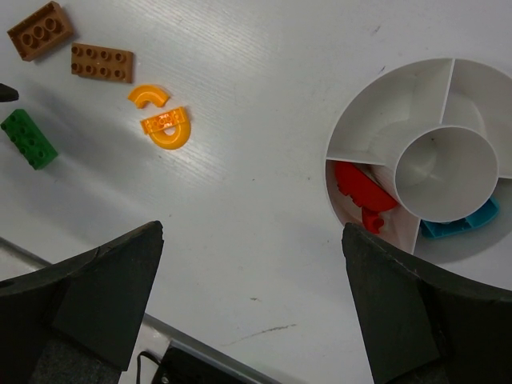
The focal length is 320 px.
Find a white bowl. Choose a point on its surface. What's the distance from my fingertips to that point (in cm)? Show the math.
Where the fingertips would meet: pixel (251, 229), depth: about 14.9 cm
White bowl: pixel (383, 119), depth: about 28.0 cm
Ahead = object depth - fingertip depth = 28.0 - 14.9 = 13.1 cm
Right of the fingertips: about 11.4 cm
Down from the fingertips: about -8.2 cm
Distance = sqrt(ahead^2 + right^2 + down^2) = sqrt(13.1^2 + 11.4^2 + (-8.2)^2) = 19.2 cm
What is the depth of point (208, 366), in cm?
39.5
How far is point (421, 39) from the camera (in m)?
0.283
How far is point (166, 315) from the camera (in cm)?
39.4
